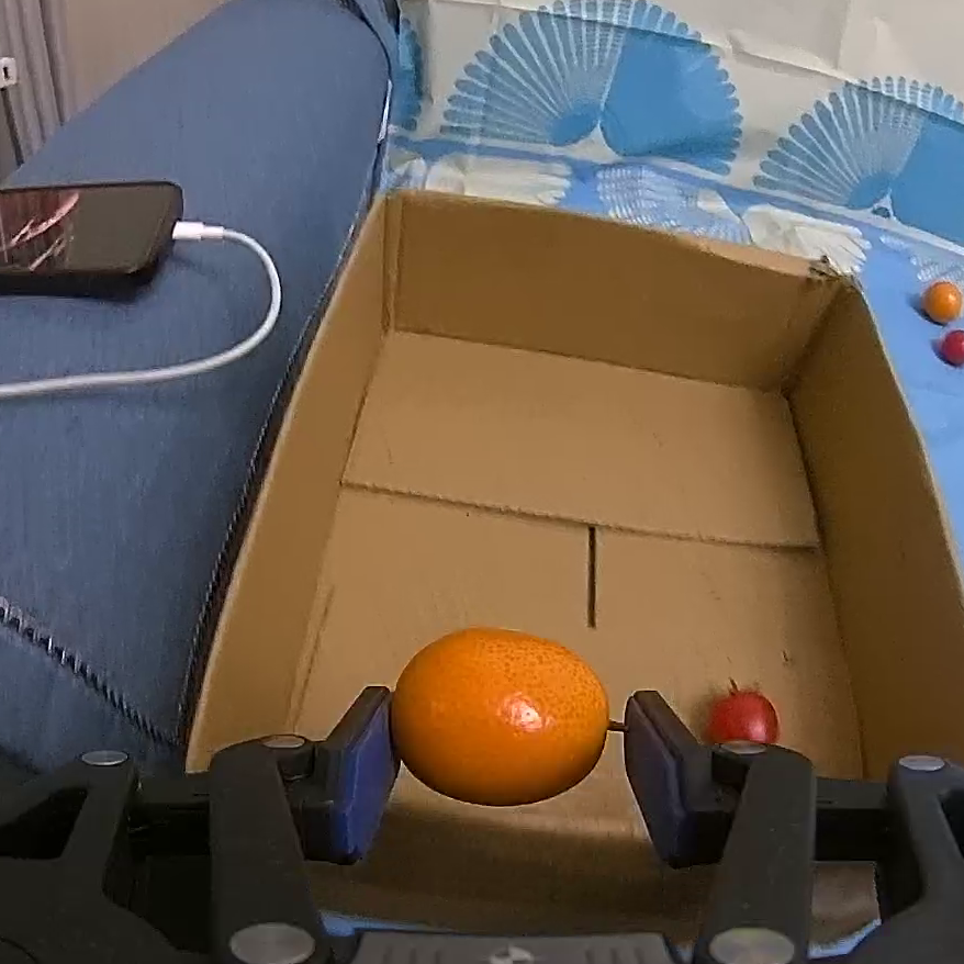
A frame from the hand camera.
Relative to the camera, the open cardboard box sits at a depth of 382 mm.
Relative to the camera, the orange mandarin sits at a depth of 129 mm.
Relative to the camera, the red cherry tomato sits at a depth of 337 mm.
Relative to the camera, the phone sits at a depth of 298 mm.
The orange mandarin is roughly 37 mm across.
